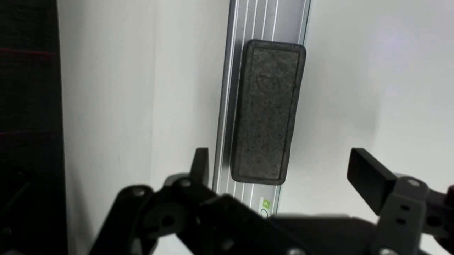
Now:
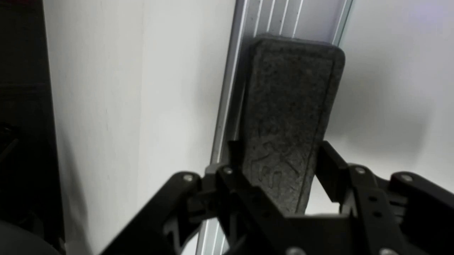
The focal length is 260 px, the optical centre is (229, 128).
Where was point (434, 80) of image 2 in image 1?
[375, 82]
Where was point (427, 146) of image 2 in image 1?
[379, 130]
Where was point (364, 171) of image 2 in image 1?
on the gripper
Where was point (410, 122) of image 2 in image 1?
[365, 114]
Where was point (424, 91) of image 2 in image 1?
[370, 90]
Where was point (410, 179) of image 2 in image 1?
on the gripper
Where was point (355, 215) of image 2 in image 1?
on the gripper
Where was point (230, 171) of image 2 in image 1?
on the gripper
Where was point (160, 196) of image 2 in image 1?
on the gripper
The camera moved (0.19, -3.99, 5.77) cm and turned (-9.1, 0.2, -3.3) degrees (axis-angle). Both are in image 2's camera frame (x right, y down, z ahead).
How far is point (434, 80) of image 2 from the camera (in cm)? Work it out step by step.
Match in image 1: (375, 82)
Lens distortion: small
With the camera's turn undone = (375, 82) rotated by (9.1, -0.2, 3.3) degrees = (383, 47)
Disparity in x = 383 − 434 = -51 px
Pixels from centre = 383 − 229 = 154 px
Depth = (focal length × move right − pixels from centre × move ahead) ÷ disparity = (260 × 0.19 − 154 × 5.77) ÷ (-51) = (49.4 − 888.58) ÷ (-51) = -839.18 ÷ (-51) = 16.5 cm
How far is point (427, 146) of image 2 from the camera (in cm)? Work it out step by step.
Match in image 1: (379, 130)
Lens distortion: small
With the camera's turn undone = (379, 130) rotated by (9.1, -0.2, 3.3) degrees = (380, 97)
Disparity in y = 97 − 146 = -49 px
Pixels from centre = 97 − 128 = -31 px
Depth = (focal length × move down − pixels from centre × move ahead) ÷ disparity = (260 × (-3.99) − (-31) × 5.77) ÷ (-49) = (-1037.4 − (-178.87)) ÷ (-49) = -858.53 ÷ (-49) = 17.5 cm
